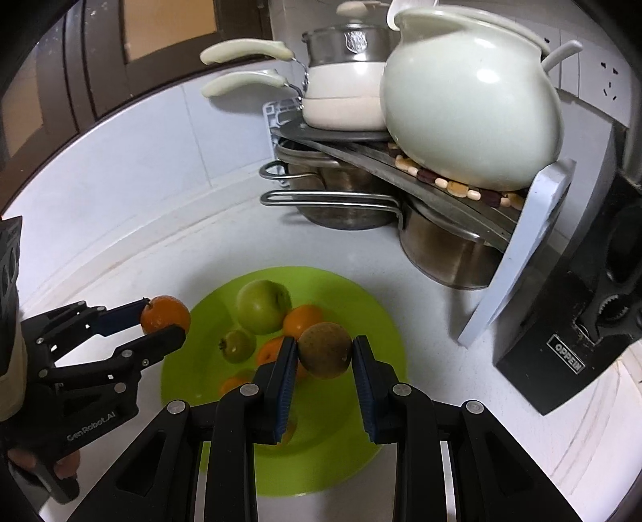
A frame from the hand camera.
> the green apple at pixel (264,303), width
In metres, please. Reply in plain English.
A gripper closing on the green apple at pixel (264,303) needs an opening of about 0.05 m.
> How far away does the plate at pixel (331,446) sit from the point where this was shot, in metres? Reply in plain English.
Relative to the camera, the plate at pixel (331,446) sits at a depth of 0.15 m.
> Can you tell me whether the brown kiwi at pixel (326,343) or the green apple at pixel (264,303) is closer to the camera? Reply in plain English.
Comparing the brown kiwi at pixel (326,343) and the green apple at pixel (264,303), the smaller distance from the camera belongs to the brown kiwi.
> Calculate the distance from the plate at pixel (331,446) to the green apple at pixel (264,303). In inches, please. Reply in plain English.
The straight-line distance between the plate at pixel (331,446) and the green apple at pixel (264,303) is 5 in.
